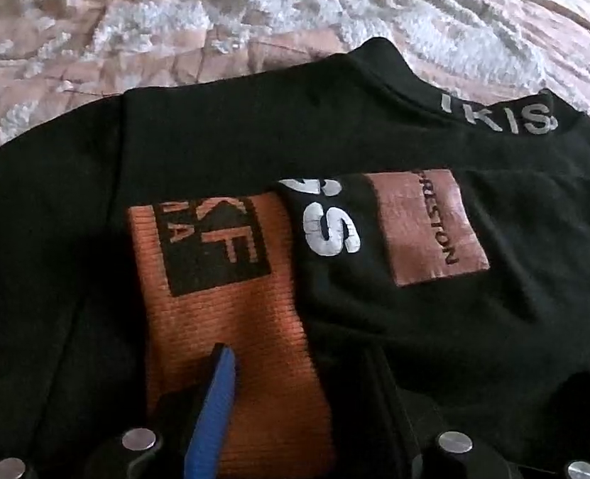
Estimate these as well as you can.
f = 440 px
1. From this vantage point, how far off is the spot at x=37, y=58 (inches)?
Its depth is about 8.3 inches.
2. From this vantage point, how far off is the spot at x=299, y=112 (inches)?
Its depth is about 6.9 inches.
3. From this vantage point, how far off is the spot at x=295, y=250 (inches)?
Its depth is about 5.1 inches.
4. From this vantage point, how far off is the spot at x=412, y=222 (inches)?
Its depth is about 5.9 inches.
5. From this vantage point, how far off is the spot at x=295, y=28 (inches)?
Its depth is about 10.1 inches.
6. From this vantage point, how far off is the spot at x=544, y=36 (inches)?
Its depth is about 14.2 inches.
